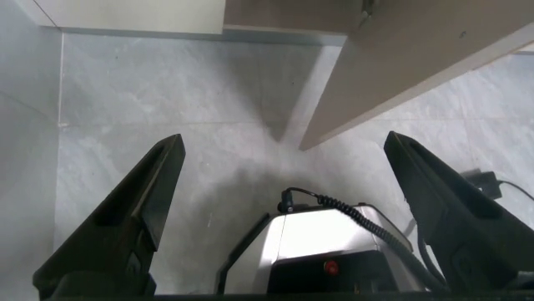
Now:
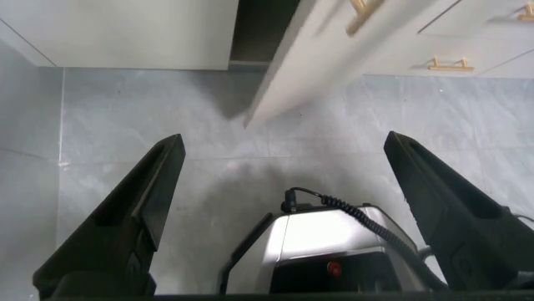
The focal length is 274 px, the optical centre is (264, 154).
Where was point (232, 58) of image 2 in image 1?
[226, 22]
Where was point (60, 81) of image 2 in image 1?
[59, 44]
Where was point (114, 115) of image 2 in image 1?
[112, 80]
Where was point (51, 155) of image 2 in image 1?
[51, 114]
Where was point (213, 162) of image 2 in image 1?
[208, 126]
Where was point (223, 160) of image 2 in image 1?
[218, 124]
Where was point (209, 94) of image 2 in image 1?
[205, 62]
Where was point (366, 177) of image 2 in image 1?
[357, 143]
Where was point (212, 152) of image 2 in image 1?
[208, 116]
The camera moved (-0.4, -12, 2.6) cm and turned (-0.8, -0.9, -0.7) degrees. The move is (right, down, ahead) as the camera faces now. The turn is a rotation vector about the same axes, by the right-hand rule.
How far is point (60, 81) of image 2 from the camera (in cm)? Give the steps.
Match in image 1: (59, 44)
Lens distortion: small
Without the rotation = (59, 44) rotated by (0.8, 0.9, 0.7) degrees = (66, 38)
Shift in y = 38 − 81 = -43 px
Pixels from centre = 38 − 154 = -116 px
Depth = (focal length × move down − pixels from centre × move ahead) / shift = (274 × (-12) − (-116) × 2.6) / (-43) = (-3288 − (-301.6)) / (-43) = -2986.4 / (-43) = 69.5 cm
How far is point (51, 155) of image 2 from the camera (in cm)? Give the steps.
Match in image 1: (51, 114)
Lens distortion: small
Without the rotation = (51, 114) rotated by (0.8, 0.9, 0.7) degrees = (58, 108)
Shift in y = 108 − 155 = -47 px
Pixels from centre = 108 − 154 = -46 px
Depth = (focal length × move down − pixels from centre × move ahead) / shift = (274 × (-12) − (-46) × 2.6) / (-47) = (-3288 − (-119.6)) / (-47) = -3168.4 / (-47) = 67.4 cm
